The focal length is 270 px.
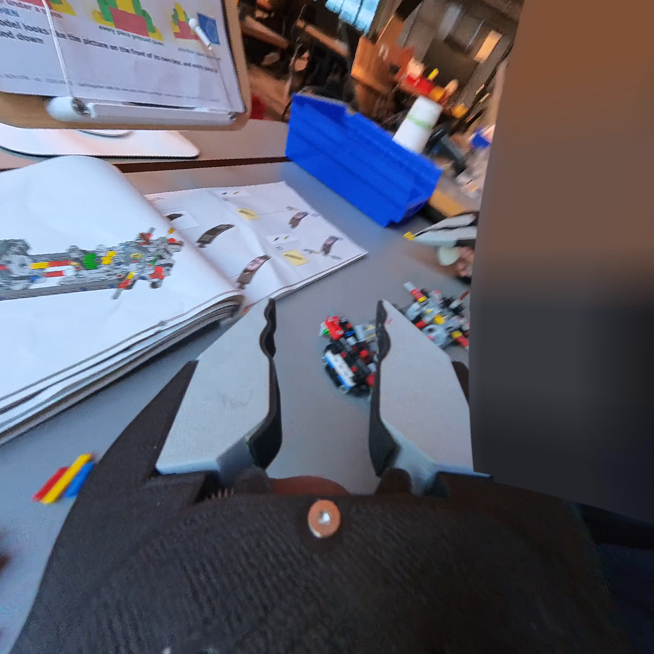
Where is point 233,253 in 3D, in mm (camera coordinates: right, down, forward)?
(-103, -81, 304)

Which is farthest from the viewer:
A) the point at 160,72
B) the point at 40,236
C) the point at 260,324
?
the point at 160,72

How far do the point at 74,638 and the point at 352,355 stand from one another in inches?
8.40

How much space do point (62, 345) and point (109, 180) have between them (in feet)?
0.54

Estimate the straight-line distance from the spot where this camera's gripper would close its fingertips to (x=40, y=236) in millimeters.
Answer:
220

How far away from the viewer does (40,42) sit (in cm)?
21.8

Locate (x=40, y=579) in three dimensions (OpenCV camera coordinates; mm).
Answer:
(-126, 111, 121)

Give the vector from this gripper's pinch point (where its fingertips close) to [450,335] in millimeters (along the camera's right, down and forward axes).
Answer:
(160, 26, 203)

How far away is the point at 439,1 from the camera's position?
477.2 cm

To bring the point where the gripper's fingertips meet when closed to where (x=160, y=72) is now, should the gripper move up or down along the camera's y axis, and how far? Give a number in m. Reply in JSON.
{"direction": "up", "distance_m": 0.261}

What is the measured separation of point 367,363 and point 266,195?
0.32 m

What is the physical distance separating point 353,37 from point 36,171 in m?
1.52

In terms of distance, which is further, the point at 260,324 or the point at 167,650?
the point at 260,324

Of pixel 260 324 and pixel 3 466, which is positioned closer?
pixel 260 324

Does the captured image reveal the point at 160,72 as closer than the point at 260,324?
No

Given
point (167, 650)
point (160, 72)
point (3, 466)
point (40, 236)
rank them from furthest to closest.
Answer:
point (160, 72), point (40, 236), point (3, 466), point (167, 650)

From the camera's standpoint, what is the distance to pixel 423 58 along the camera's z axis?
4.89 metres

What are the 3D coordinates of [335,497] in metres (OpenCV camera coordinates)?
(0.002, 0.033, 0.053)

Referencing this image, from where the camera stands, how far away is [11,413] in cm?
14.0

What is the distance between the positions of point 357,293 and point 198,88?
12.61 inches

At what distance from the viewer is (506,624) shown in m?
0.04

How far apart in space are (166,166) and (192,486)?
1.460ft

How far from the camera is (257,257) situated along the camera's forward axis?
1.034 feet

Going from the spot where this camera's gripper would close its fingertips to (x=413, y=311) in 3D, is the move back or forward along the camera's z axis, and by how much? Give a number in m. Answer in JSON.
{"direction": "forward", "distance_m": 0.199}

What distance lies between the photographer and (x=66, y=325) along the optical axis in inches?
6.78

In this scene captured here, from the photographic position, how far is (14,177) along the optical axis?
0.22m

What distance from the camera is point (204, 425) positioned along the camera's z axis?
0.07 metres
